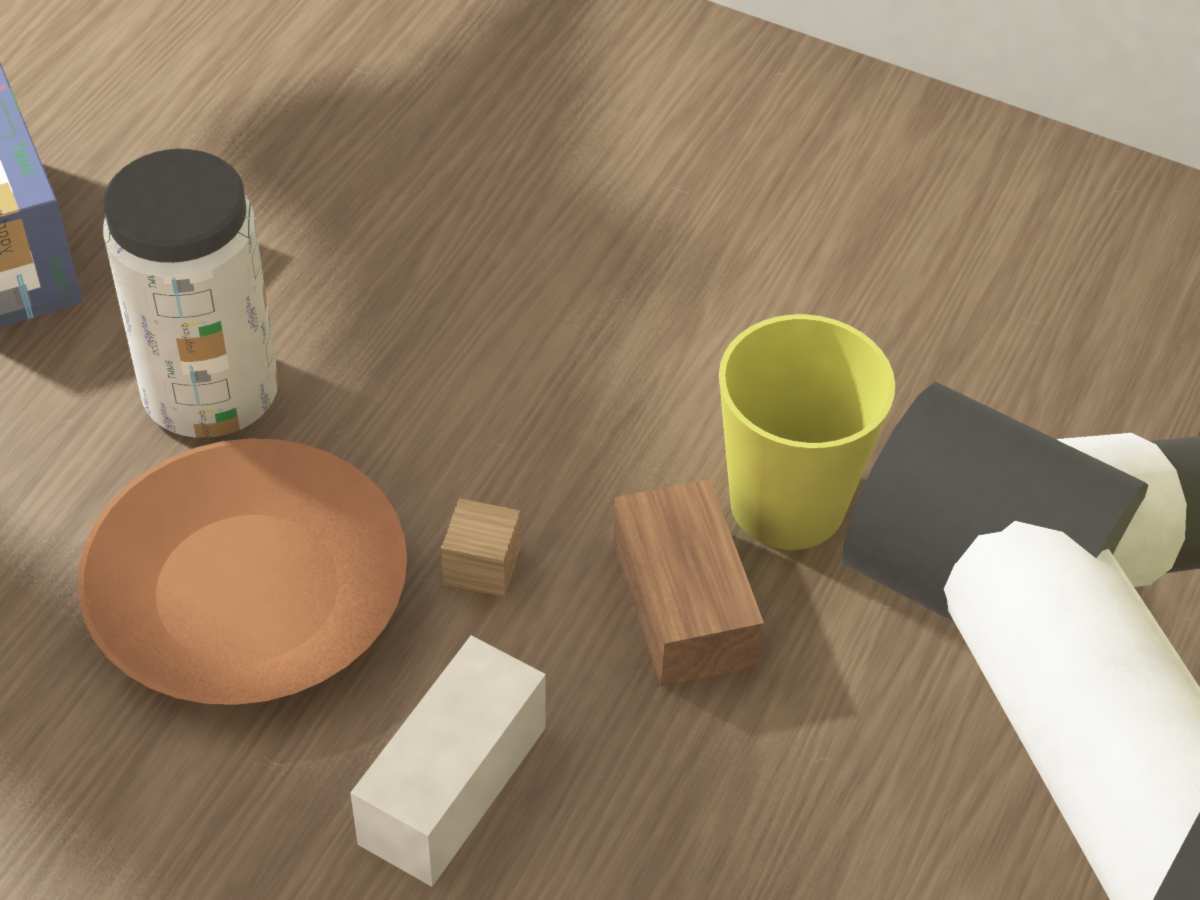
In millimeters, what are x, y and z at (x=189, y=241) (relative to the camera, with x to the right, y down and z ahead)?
(-195, -99, 982)

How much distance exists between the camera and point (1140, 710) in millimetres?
674

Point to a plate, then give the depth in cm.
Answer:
(242,571), 103.6 cm

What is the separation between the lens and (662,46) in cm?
130.2

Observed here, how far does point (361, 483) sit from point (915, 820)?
0.32 meters

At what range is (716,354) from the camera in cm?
114.1

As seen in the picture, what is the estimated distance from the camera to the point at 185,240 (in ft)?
3.22

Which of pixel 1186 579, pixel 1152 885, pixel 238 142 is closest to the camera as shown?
pixel 1152 885

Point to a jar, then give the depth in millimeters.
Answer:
(191,291), 1002 millimeters

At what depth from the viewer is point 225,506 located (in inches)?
41.66

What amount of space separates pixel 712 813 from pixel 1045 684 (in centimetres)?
29.5

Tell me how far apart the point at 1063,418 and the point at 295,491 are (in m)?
0.41

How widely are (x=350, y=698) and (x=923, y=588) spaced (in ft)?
1.12

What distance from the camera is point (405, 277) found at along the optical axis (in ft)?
3.84

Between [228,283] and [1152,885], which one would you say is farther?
[228,283]

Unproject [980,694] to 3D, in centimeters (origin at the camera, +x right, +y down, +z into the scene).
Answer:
(18.5, 11.9, 100.6)

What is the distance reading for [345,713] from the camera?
0.99 meters

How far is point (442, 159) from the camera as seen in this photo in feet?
4.04

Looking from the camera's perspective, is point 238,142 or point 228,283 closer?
point 228,283
